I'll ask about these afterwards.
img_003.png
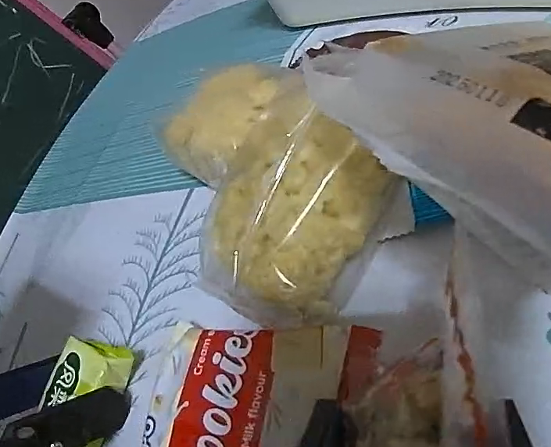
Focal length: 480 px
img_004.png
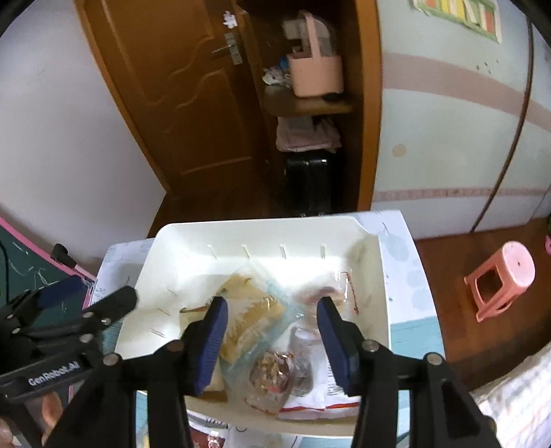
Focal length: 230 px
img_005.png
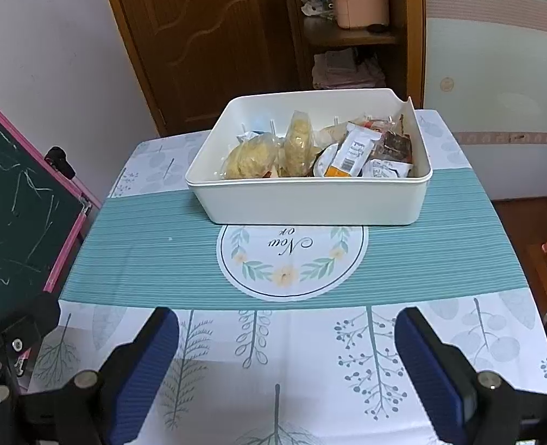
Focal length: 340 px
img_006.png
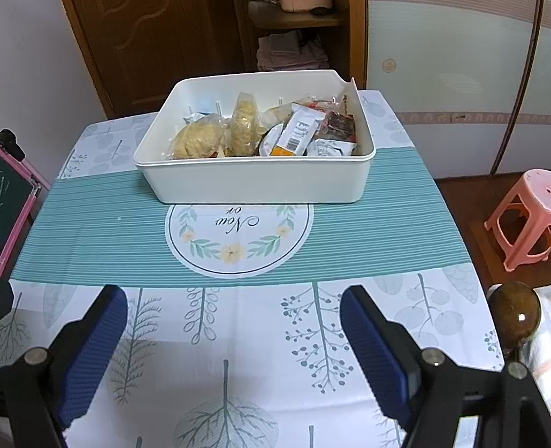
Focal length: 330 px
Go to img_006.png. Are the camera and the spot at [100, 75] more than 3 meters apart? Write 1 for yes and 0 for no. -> 0
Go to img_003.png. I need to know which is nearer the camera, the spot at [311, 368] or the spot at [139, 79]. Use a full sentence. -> When the spot at [311, 368] and the spot at [139, 79] are compared by distance to the camera, the closer is the spot at [311, 368].
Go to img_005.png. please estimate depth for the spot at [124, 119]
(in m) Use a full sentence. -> The distance between the lens and the spot at [124, 119] is 1.495 meters.
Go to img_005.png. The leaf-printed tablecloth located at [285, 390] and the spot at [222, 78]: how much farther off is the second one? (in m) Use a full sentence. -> Subtracting the depth of the leaf-printed tablecloth located at [285, 390] from that of the spot at [222, 78] gives 1.300 meters.
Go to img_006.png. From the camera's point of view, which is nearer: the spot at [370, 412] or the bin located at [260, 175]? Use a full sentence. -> Between the spot at [370, 412] and the bin located at [260, 175], the lens is nearest to the spot at [370, 412].
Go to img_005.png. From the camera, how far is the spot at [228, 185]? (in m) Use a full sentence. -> Looking through the camera, the spot at [228, 185] is about 0.408 meters away.
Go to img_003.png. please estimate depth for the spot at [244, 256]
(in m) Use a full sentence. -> The estimated depth of the spot at [244, 256] from the camera is 0.159 meters.
